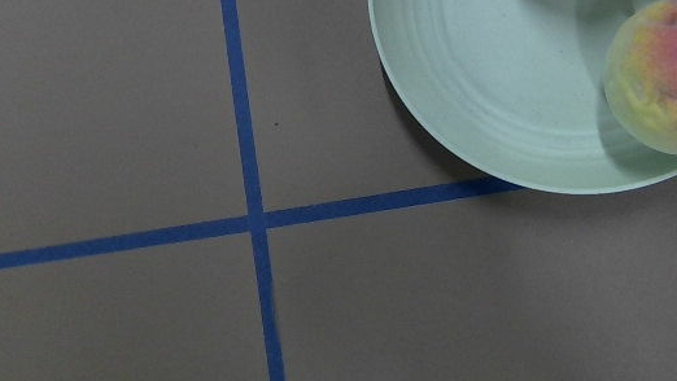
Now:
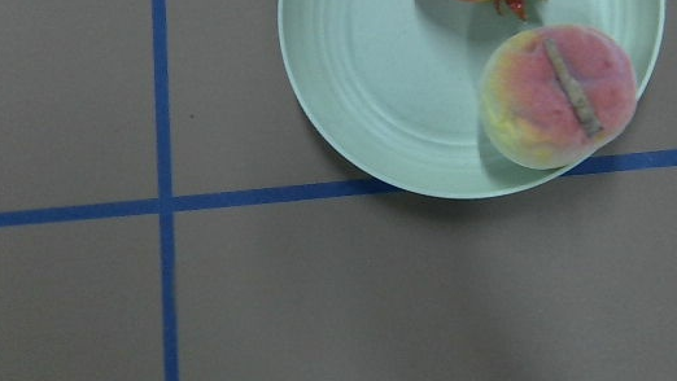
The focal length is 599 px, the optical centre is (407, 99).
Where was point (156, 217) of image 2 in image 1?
[247, 236]
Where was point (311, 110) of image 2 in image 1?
[415, 109]
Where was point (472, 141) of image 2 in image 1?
[593, 130]
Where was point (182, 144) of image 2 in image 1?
[268, 156]
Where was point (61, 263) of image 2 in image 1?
[147, 294]
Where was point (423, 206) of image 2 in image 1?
[540, 205]
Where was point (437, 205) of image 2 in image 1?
[556, 202]
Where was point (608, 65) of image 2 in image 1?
out of view
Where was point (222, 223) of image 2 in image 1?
[319, 238]
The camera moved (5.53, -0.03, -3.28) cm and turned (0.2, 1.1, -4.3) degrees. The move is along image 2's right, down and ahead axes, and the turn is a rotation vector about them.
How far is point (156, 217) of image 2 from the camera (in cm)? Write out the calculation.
In image 1: (247, 236)
Lens distortion: small
With the camera's turn undone = (247, 236) rotated by (-0.2, -1.1, 4.3) degrees = (225, 226)
Disparity in x = 225 - 156 = 69 px
Pixels from centre = 225 - 407 = -182 px
Depth = (focal length × move right - pixels from centre × move ahead) / disparity = (599 × 5.53 - (-182) × (-3.28)) / 69 = (3312.47 - 596.96) / 69 = 2715.51 / 69 = 39.4 cm
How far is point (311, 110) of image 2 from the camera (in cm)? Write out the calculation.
In image 1: (415, 109)
Lens distortion: small
With the camera's turn undone = (415, 109) rotated by (-0.2, -1.1, 4.3) degrees = (403, 111)
Disparity in x = 403 - 311 = 92 px
Pixels from centre = 403 - 407 = -4 px
Depth = (focal length × move right - pixels from centre × move ahead) / disparity = (599 × 5.53 - (-4) × (-3.28)) / 92 = (3312.47 - 13.12) / 92 = 3299.35 / 92 = 35.9 cm
